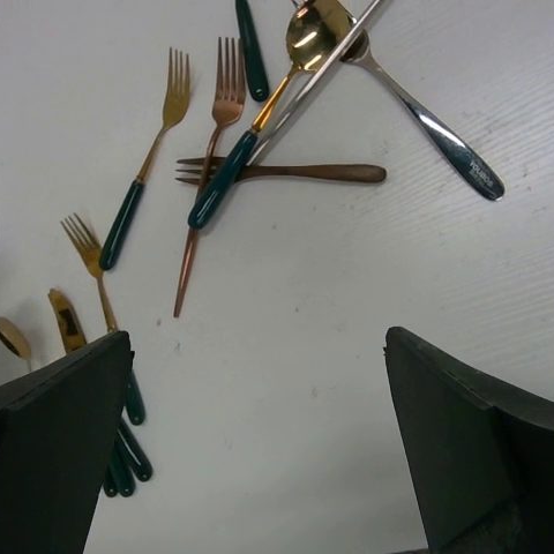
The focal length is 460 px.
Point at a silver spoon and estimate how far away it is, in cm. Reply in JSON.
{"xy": [470, 166], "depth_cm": 27.7}
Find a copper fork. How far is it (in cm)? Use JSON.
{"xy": [82, 237], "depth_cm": 41.1}
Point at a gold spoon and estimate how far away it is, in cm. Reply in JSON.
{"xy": [10, 335], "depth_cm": 45.3}
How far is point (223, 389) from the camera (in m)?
0.354
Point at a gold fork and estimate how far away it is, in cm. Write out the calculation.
Pixel: (180, 83)
Edges: (121, 248), (186, 55)
Size in pixels = sqrt((186 - 121)^2 + (248 - 55)^2) = 204 px
Physical size ≈ 16.9 cm
Distance = focal length * physical size / size in pixels = 460 * 16.9 / 204 = 38.1 cm
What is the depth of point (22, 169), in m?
0.449
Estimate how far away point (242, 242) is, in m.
0.346
